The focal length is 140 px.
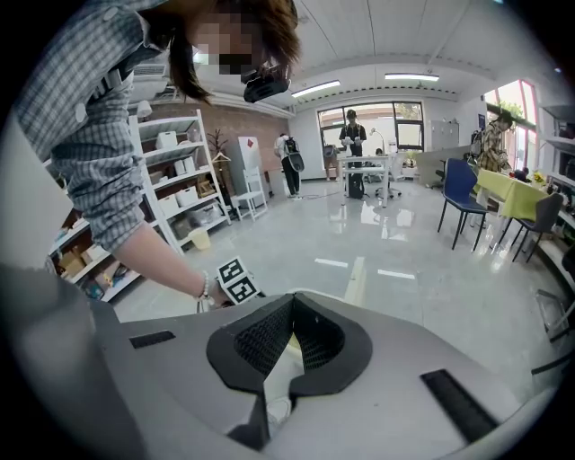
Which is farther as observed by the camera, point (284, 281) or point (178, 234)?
point (178, 234)

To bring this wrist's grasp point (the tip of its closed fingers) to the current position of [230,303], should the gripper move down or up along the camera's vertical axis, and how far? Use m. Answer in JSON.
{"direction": "down", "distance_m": 0.126}

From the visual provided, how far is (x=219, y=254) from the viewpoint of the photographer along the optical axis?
1485 mm

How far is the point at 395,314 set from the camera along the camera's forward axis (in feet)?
2.022

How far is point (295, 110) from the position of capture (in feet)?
12.434

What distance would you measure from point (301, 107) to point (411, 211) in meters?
4.662

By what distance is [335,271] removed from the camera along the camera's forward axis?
1.022m

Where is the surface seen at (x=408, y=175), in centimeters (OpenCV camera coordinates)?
(355.0, -171.1, 336.7)

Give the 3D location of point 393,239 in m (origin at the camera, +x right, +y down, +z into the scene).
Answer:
(1.006, 0.097, 1.222)

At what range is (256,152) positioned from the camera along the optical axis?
258.6cm

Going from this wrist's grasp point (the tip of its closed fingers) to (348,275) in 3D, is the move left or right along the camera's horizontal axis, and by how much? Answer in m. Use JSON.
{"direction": "right", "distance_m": 0.409}

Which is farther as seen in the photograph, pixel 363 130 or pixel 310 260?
pixel 363 130

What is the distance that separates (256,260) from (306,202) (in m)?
1.757

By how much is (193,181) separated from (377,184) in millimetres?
4207

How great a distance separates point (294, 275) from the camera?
106.3cm

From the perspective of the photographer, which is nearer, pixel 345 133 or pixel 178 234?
pixel 178 234

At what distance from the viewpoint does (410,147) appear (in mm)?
3116

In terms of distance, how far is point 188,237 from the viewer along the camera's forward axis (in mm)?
1641

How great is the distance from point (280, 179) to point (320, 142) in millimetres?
2196

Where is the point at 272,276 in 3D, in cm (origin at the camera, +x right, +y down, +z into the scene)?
(-18.5, 38.3, 108.3)

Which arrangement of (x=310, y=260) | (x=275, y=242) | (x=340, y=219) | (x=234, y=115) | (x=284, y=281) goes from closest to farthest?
(x=284, y=281) → (x=310, y=260) → (x=275, y=242) → (x=340, y=219) → (x=234, y=115)

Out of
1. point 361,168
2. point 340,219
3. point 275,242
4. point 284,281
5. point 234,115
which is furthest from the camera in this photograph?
point 234,115

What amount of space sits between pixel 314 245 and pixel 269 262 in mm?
472

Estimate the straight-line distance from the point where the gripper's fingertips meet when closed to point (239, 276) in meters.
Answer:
0.201

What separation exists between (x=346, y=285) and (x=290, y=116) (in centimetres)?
523.6

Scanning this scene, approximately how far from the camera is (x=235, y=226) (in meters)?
2.158

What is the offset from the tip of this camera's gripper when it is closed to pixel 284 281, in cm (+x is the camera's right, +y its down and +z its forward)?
(-7.7, 35.0, 91.2)
